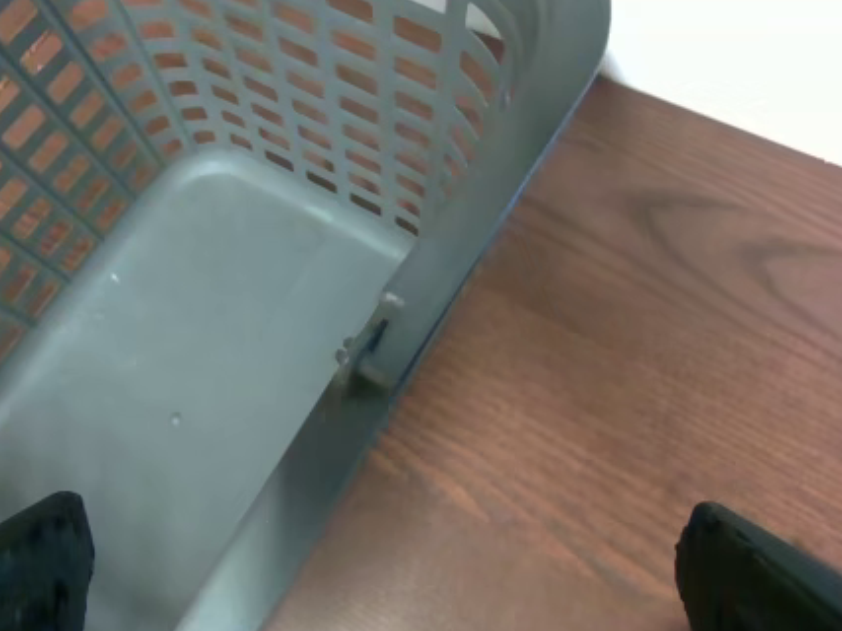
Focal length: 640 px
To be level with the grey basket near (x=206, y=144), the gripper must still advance fifteen inches.
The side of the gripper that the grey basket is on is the left.
